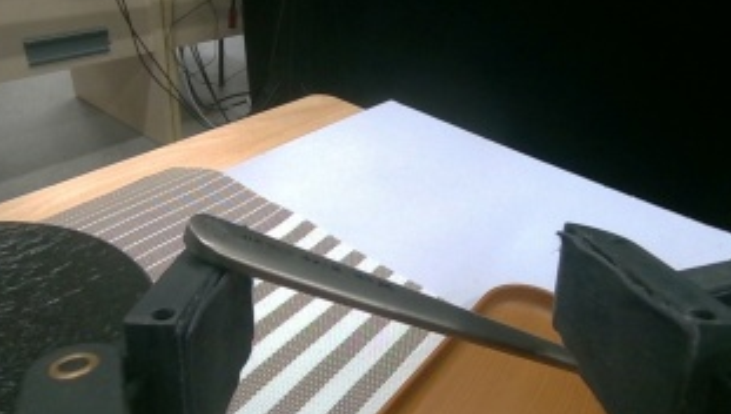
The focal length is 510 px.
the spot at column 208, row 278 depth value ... 76 millimetres
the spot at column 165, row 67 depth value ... 1504 millimetres
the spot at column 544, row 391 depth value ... 269 millimetres
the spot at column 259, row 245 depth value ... 84 millimetres
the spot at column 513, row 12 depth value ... 1045 millimetres
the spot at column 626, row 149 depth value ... 976 millimetres
